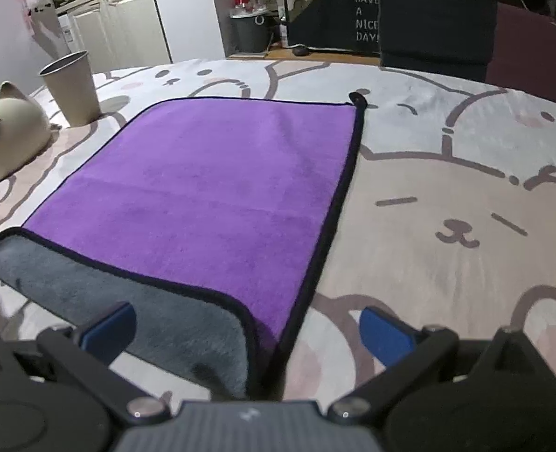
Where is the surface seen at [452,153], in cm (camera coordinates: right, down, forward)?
(17.7, -7.3, 31.4)

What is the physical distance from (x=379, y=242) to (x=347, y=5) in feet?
6.381

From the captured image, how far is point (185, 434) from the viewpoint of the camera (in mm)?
48

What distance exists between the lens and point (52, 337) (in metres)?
0.075

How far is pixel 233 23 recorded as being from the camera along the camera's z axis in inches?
78.22

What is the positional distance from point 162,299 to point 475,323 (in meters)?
0.204

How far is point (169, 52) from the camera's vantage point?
85.16 inches

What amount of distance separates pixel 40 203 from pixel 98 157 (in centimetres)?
8.9

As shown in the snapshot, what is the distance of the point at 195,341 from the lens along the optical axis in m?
0.188

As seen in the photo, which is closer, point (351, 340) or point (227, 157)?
point (351, 340)

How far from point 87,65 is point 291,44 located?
1.845m

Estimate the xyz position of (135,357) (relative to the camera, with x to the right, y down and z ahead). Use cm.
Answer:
(-9.1, 8.5, 19.9)

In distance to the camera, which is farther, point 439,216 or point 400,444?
point 439,216

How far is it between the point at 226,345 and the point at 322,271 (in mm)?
85

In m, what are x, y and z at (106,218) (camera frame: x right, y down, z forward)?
(-0.156, -0.007, 0.289)

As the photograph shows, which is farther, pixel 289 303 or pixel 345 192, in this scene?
pixel 345 192

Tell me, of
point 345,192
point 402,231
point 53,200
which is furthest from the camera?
point 53,200

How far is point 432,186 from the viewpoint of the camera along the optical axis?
0.931 feet

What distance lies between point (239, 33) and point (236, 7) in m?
0.187

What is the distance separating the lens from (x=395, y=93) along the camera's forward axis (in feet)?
1.356

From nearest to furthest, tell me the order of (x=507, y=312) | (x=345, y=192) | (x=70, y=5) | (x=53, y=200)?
(x=507, y=312) < (x=345, y=192) < (x=53, y=200) < (x=70, y=5)

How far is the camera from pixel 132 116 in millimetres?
445

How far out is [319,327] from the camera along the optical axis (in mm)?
205
